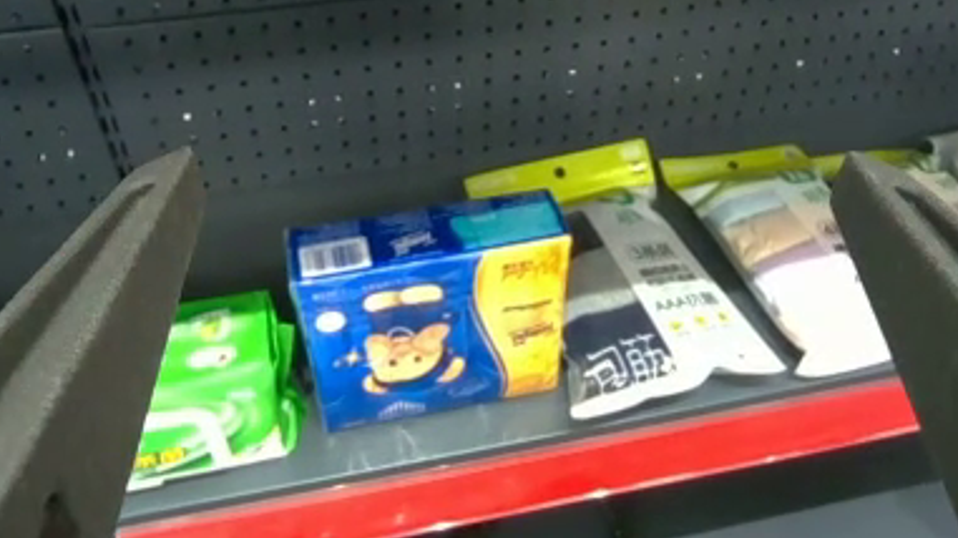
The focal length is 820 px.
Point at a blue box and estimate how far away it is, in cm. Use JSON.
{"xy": [428, 300], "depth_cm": 47.5}
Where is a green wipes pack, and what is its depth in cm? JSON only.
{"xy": [202, 411], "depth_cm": 46.3}
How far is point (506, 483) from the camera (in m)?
0.535
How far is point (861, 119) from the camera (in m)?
0.757
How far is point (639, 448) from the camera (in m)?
0.541
